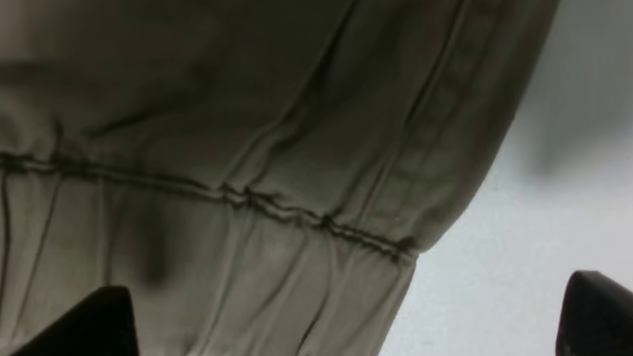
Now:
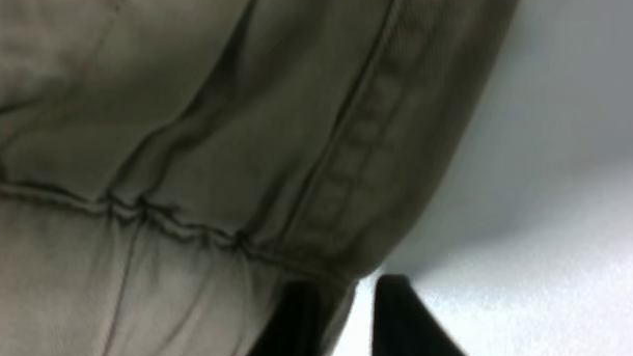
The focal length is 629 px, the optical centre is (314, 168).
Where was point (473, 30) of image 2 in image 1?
[514, 51]
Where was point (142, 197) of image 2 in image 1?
[248, 187]
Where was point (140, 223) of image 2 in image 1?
[247, 208]
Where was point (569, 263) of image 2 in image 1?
[588, 236]
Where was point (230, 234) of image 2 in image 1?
[319, 215]
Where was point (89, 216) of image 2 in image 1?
[210, 201]
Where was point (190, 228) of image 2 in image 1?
[288, 211]
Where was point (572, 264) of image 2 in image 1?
[590, 237]
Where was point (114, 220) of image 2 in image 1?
[228, 205]
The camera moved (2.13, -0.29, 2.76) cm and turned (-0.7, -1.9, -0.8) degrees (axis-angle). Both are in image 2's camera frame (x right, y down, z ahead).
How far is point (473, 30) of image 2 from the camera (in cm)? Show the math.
In image 1: (514, 51)
Lens distortion: small
Without the rotation = (514, 51) rotated by (0.7, 1.9, 0.8) degrees = (539, 45)
Disparity in x = 539 − 473 = 66 px
Pixels from centre = 539 − 314 = 225 px
Depth = (focal length × move right − pixels from centre × move ahead) / disparity = (629 × 2.13 − 225 × 2.76) / 66 = (1339.77 − 621) / 66 = 718.77 / 66 = 10.9 cm
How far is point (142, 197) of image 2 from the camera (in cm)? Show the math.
In image 1: (248, 187)
Lens distortion: small
Without the rotation = (248, 187) rotated by (0.7, 1.9, 0.8) degrees = (269, 178)
Disparity in x = 269 − 142 = 127 px
Pixels from centre = 269 − 314 = -45 px
Depth = (focal length × move right − pixels from centre × move ahead) / disparity = (629 × 2.13 − (-45) × 2.76) / 127 = (1339.77 − (-124.2)) / 127 = 1463.97 / 127 = 11.5 cm
